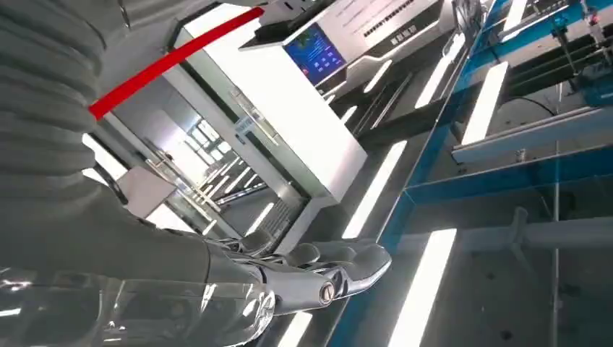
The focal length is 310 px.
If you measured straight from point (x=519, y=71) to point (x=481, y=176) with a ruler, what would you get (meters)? 1.78
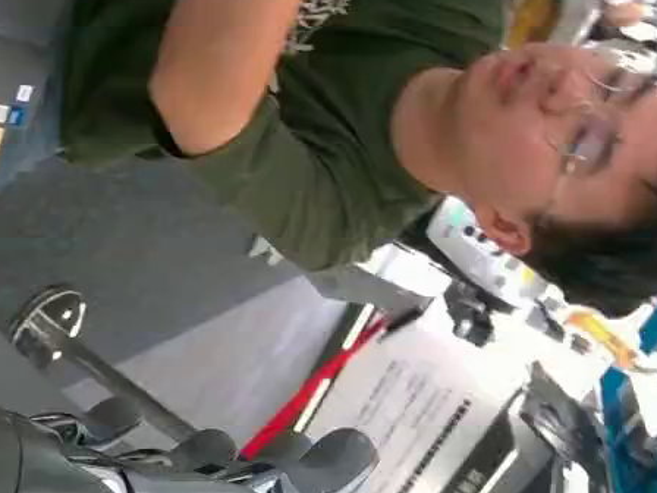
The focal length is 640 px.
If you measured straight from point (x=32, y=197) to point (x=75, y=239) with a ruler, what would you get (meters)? 0.34
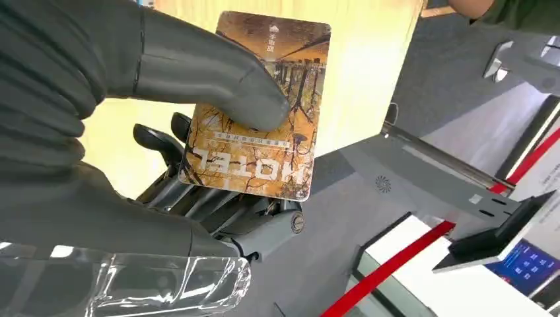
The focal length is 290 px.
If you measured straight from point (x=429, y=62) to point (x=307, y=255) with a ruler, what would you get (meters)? 1.93
